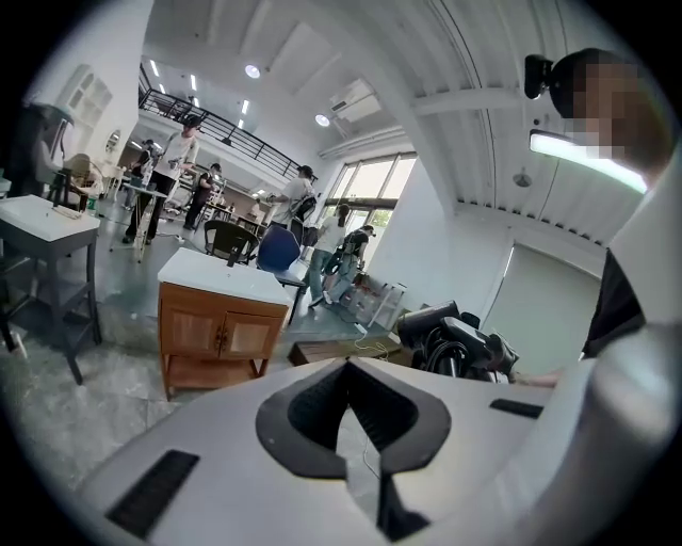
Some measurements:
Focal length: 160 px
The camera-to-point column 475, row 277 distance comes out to 1.99 meters.
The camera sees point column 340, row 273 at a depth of 2.78 meters.
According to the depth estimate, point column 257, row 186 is 5.71 meters from the camera.
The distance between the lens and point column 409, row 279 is 2.71 meters.
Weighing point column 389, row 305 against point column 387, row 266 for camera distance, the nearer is point column 389, row 305.
